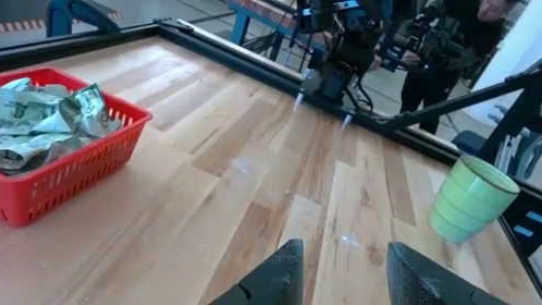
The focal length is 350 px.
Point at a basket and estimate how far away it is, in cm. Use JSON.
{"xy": [16, 199], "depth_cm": 23.1}
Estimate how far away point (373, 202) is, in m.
0.50
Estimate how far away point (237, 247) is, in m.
0.33
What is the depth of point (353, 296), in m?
0.33
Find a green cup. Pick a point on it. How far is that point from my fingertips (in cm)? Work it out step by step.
Where the fingertips would meet: pixel (350, 261), depth ≈ 11.0 cm
Green cup: pixel (479, 191), depth ≈ 45.1 cm
Forward = object depth − fingertip depth = 45.1 − 11.0 = 34.1 cm
Right of the fingertips ≈ 19.7 cm
Down from the fingertips ≈ -2.9 cm
Total distance = √(forward² + right² + down²) = √(34.1² + 19.7² + (-2.9)²) = 39.5 cm
